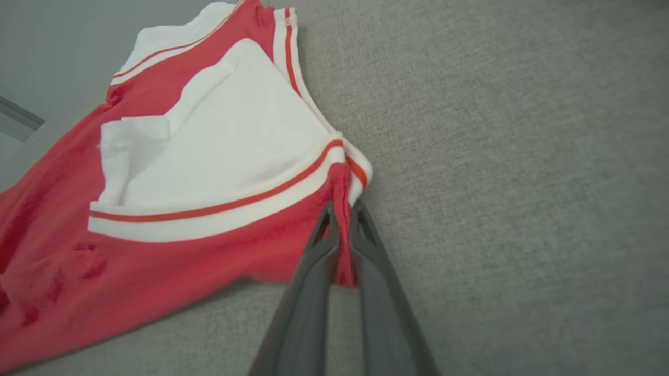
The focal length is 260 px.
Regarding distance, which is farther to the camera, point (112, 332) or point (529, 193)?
point (112, 332)

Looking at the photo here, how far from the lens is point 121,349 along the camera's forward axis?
0.13 m

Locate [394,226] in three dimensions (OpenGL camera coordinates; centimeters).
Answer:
(2.4, -1.5, -10.1)

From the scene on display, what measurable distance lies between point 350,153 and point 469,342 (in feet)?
0.26

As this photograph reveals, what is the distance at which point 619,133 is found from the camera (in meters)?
0.08

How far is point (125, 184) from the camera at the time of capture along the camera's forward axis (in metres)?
0.15

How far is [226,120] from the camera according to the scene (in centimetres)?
15.0

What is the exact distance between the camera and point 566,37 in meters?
0.10

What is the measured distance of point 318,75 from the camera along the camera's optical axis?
0.15 metres

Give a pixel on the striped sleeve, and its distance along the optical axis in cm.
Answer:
(225, 151), 14.0 cm

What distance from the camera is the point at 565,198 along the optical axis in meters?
0.08

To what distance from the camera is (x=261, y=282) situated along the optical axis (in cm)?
11.3

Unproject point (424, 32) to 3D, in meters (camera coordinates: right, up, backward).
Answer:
(0.048, 0.082, -0.135)

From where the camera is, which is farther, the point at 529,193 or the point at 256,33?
the point at 256,33

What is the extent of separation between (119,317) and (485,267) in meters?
0.17

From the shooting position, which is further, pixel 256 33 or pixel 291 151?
pixel 256 33

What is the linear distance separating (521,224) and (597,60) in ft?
0.24

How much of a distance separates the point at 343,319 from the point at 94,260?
0.15m
